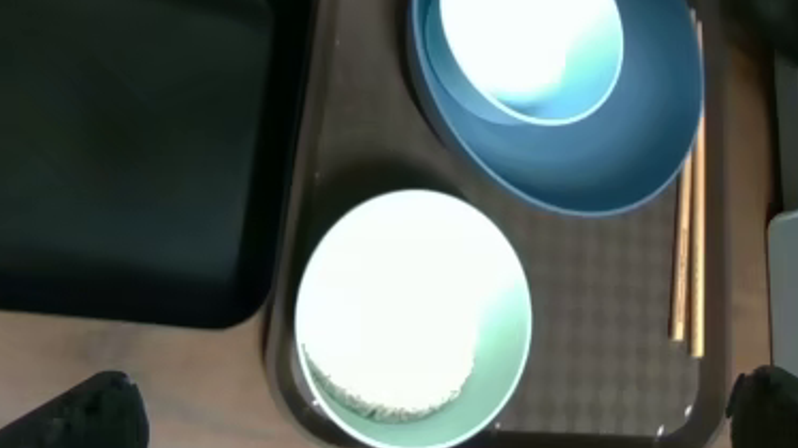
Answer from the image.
What is the projected distance from the fingertips to the black tray at (28, 41) along the approach direction in cm?
23.4
If the gripper were to line up with the black tray at (28, 41), would it shift left or right?
left
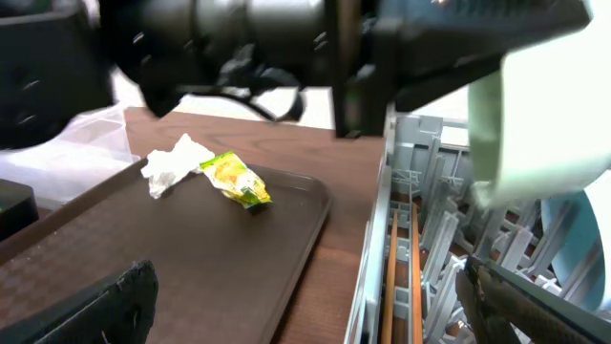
What is the projected distance from the fingertips to the tissue at (170, 165) along the approach direction in cm?
32.2
If the gripper were to line up with the wooden chopstick at (389, 296), would it shift left or right?
right
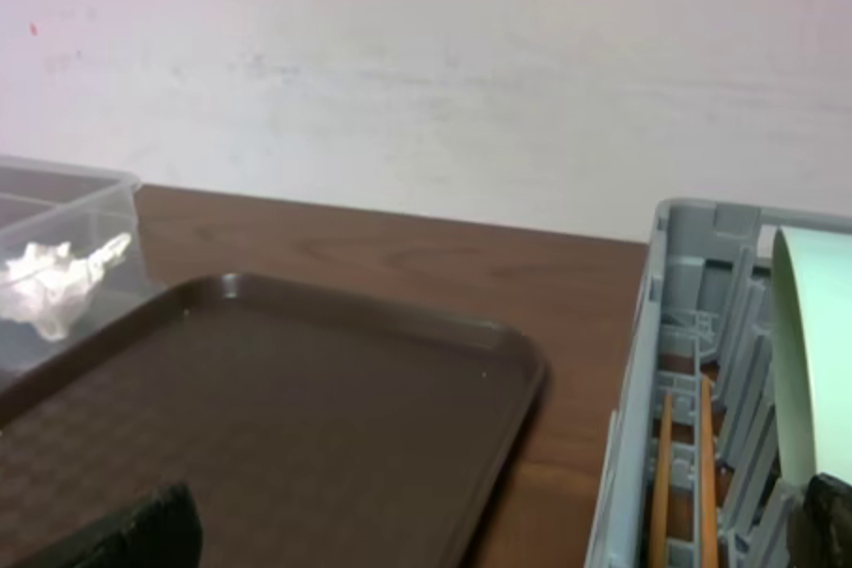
What is the projected distance from the fingertips to the wooden chopstick at (655, 555) along the approach direction in cm?
12.6
If the gripper were to line up with the wooden chopstick at (655, 555), would it shift left or right?
right
